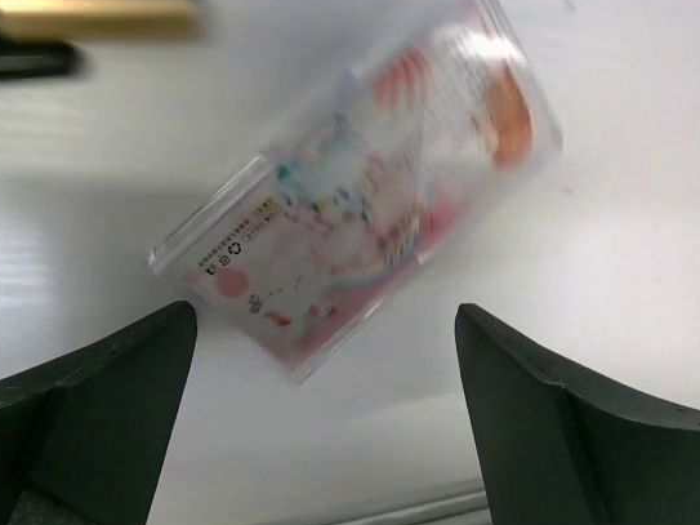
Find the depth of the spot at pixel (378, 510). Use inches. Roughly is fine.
About 9 in.
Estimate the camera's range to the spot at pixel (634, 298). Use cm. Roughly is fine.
About 22 cm.
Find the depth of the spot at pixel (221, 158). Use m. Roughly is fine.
About 0.14 m.
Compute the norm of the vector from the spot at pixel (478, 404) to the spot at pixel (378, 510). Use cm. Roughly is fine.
About 12 cm.
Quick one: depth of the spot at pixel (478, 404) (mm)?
About 126 mm.
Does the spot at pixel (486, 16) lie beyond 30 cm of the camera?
No.
